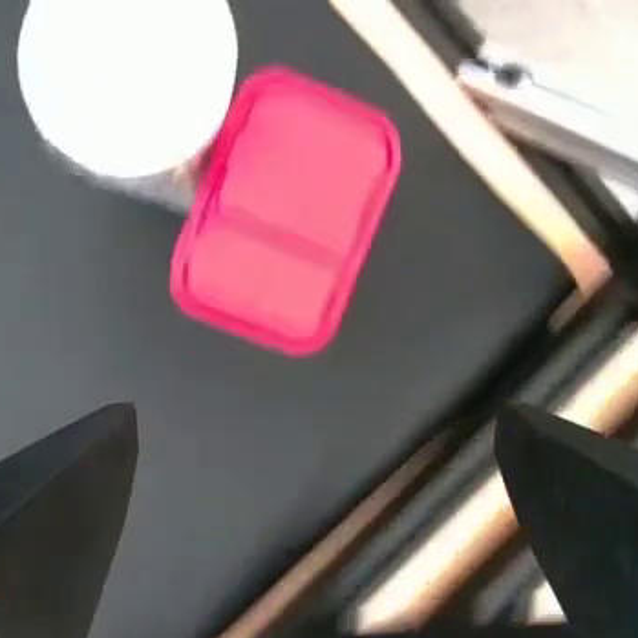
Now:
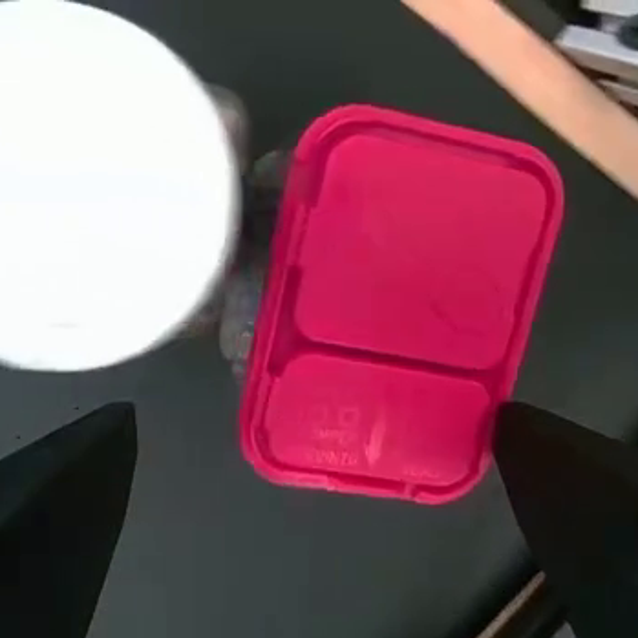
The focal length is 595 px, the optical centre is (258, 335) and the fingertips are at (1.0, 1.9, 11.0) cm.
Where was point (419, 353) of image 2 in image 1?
[295, 230]
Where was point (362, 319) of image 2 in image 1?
[262, 203]
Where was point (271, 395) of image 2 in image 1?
[195, 246]
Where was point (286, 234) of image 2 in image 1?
[222, 146]
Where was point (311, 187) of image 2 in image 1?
[242, 119]
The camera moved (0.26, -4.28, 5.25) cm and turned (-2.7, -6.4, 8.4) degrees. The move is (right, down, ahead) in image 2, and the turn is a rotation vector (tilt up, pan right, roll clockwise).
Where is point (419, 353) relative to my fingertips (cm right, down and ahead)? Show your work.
Same point in image 1: (295, 230)
Lens distortion: small
Without the rotation = (295, 230) rotated by (2.7, 6.4, -8.4) degrees = (345, 190)
Shift in y = 190 - 353 = -163 px
Pixels from centre = 190 - 335 = -145 px
Depth = (focal length * move down - pixels from centre * move ahead) / shift = (595 * (-4.28) - (-145) * 5.25) / (-163) = (-2546.6 - (-761.25)) / (-163) = -1785.35 / (-163) = 11.0 cm
Right of the camera = (x - centre x) * depth / focal length = (419 - 258) * 11.0 / 595 = 3.0 cm
Down from the camera = (y - centre y) * depth / focal length = (353 - 335) * 11.0 / 595 = 0.3 cm
From the fingertips = (right, down, depth) - fingertips = (3.0, 0.3, 11.0) - (1.0, 1.9, 11.0) = (2.0, -1.6, 0.0) cm
Would closing now pinch that exact spot? maybe
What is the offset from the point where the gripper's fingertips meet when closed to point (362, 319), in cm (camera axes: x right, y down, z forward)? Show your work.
Same point in image 1: (262, 203)
Lens distortion: small
Without the rotation = (262, 203) rotated by (2.7, 6.4, -8.4) degrees = (307, 168)
Shift in y = 168 - 319 = -151 px
Pixels from centre = 168 - 335 = -167 px
Depth = (focal length * move down - pixels from centre * move ahead) / shift = (595 * (-4.28) - (-167) * 5.25) / (-151) = (-2546.6 - (-876.75)) / (-151) = -1669.85 / (-151) = 11.1 cm
Right of the camera = (x - centre x) * depth / focal length = (362 - 258) * 11.1 / 595 = 1.9 cm
Down from the camera = (y - centre y) * depth / focal length = (319 - 335) * 11.1 / 595 = -0.3 cm
From the fingertips = (right, down, depth) - fingertips = (1.9, -0.3, 11.1) - (1.0, 1.9, 11.0) = (0.9, -2.2, 0.1) cm
Would closing now pinch that exact spot? no
